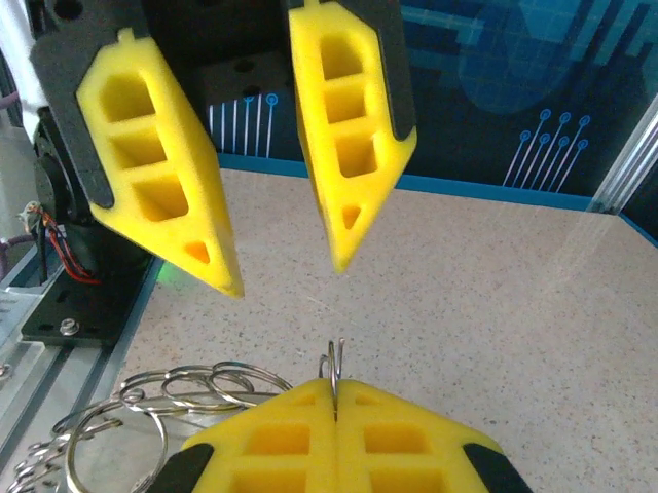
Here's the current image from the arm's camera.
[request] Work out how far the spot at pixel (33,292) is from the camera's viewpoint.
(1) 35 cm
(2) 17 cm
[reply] 1
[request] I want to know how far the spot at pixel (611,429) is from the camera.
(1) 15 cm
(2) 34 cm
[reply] 2
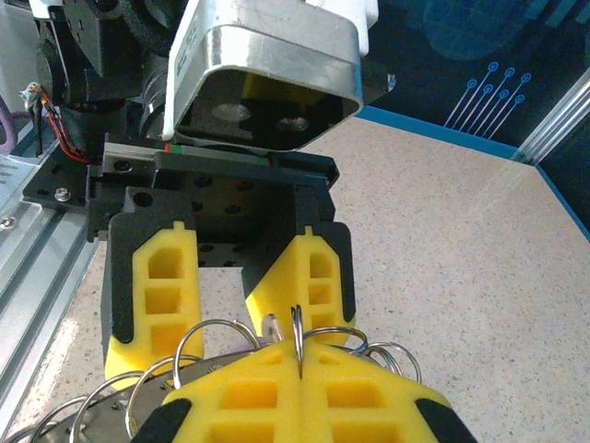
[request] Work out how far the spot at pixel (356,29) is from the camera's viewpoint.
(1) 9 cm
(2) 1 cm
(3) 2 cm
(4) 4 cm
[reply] 1
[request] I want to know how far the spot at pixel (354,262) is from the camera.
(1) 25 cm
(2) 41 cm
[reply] 2
